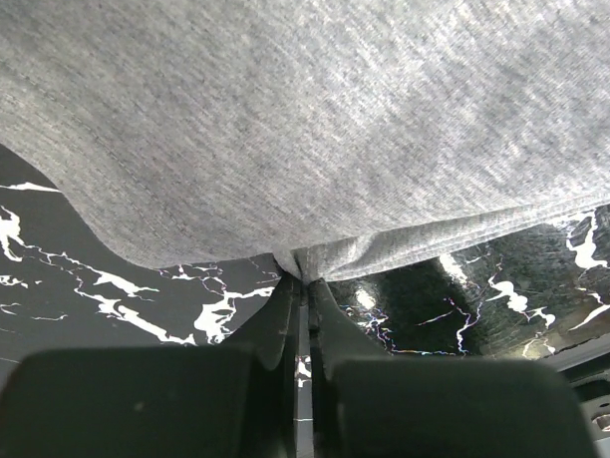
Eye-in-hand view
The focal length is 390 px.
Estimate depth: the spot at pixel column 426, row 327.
18.0 centimetres.
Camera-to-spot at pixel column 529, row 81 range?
The depth is 9.6 centimetres.
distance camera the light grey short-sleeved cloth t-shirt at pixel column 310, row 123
Depth: 10.2 centimetres.
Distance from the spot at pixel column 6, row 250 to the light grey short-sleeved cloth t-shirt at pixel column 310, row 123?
11.1 centimetres or so.
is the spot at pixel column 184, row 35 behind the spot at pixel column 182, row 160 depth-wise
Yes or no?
no
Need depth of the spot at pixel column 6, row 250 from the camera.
About 13.0 centimetres.
